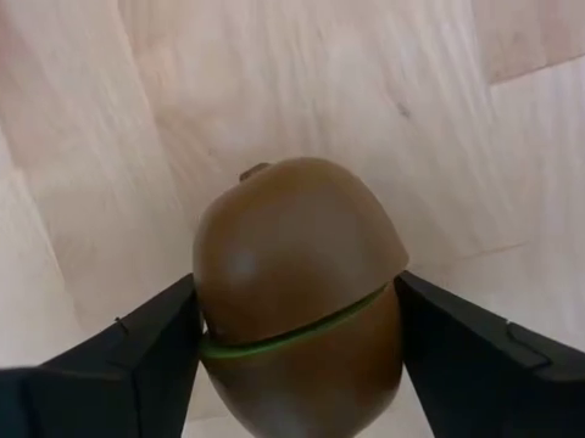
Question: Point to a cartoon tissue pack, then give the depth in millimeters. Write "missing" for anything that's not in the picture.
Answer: missing

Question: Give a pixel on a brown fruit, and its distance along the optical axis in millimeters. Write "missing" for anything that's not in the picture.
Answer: (296,292), 81 mm

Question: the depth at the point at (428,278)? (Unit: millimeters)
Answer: 123 mm

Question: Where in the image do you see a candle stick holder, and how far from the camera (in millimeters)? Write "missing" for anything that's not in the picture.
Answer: missing

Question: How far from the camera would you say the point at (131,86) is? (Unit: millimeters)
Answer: 114 mm

